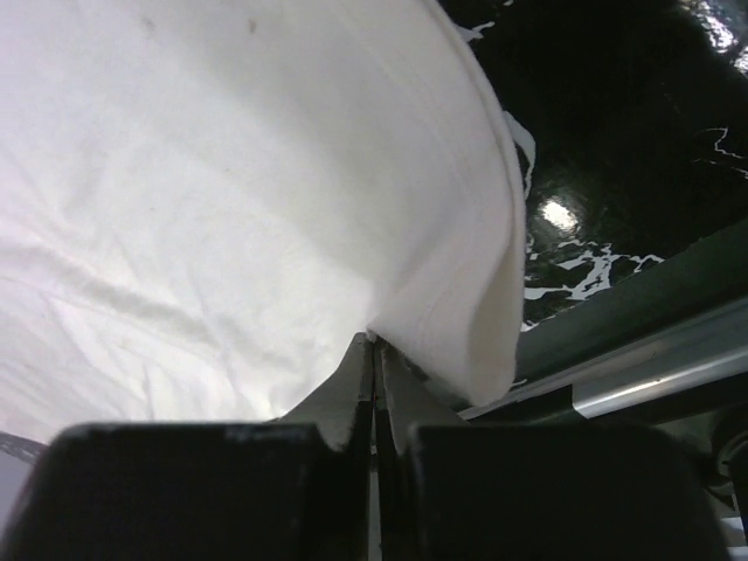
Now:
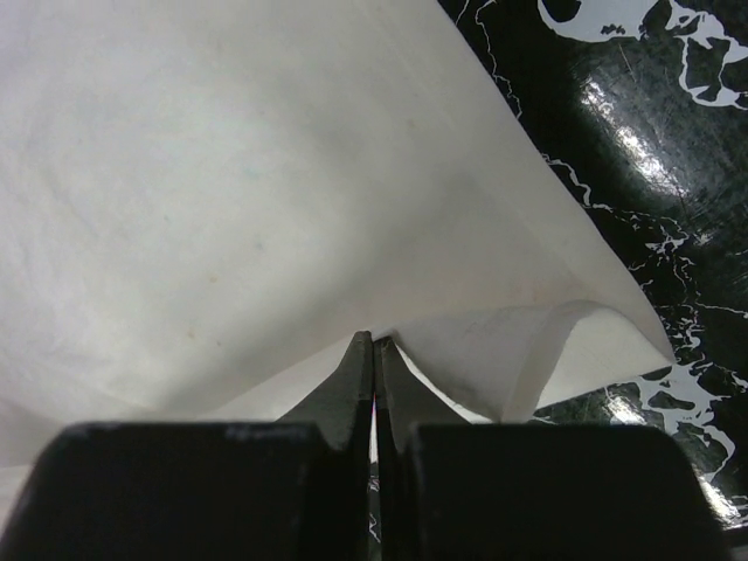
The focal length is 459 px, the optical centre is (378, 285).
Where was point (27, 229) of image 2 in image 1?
out of view
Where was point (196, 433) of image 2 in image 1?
on the gripper
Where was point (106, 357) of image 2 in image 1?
out of view
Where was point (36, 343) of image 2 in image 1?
out of view
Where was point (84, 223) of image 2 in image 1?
out of view
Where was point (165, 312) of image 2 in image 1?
out of view
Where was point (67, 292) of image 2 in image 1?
out of view
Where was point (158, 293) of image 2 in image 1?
out of view
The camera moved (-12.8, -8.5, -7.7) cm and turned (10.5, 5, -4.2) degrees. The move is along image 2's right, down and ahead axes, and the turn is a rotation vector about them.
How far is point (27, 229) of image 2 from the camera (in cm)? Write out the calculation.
Match in image 1: out of view, so can't triangulate
Estimated depth ≈ 26.8 cm
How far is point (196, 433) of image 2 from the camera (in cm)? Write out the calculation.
Match in image 1: it moves with the camera, so can't triangulate
Estimated depth ≈ 3.4 cm
